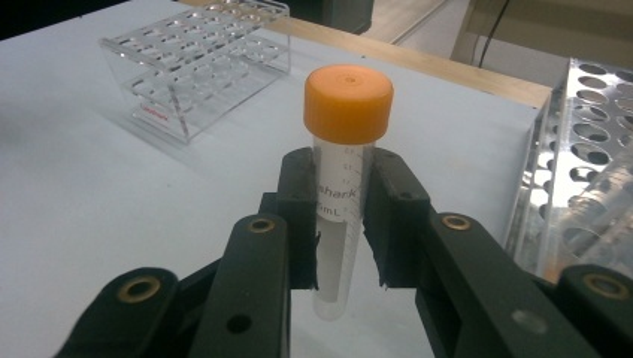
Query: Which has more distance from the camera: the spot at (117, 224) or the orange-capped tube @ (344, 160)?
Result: the spot at (117, 224)
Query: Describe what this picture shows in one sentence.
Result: A dark two-fingered gripper holds a clear tube with an orange cap above a white table, with a clear rack and a shiny metal rack in the background.
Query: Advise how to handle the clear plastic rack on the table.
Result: Grip it gently and keep it level.
